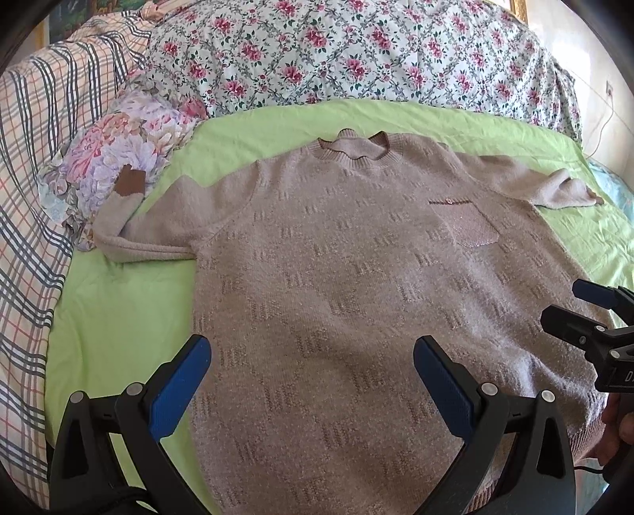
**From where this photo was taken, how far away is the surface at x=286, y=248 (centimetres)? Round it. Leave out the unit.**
26

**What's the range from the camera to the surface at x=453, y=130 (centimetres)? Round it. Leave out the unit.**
41

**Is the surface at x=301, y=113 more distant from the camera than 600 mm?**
nope

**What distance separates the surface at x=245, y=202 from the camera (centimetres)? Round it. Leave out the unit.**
32

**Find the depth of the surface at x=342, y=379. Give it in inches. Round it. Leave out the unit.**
6

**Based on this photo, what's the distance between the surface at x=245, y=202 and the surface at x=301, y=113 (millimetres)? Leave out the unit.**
291

